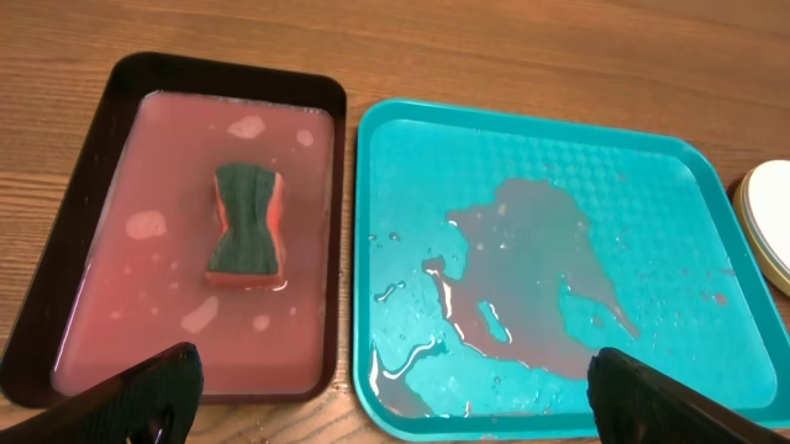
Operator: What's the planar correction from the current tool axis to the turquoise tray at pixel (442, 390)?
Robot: Right 3.5 cm; down 17.3 cm.
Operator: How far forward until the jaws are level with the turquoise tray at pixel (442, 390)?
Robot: 14.4 cm.
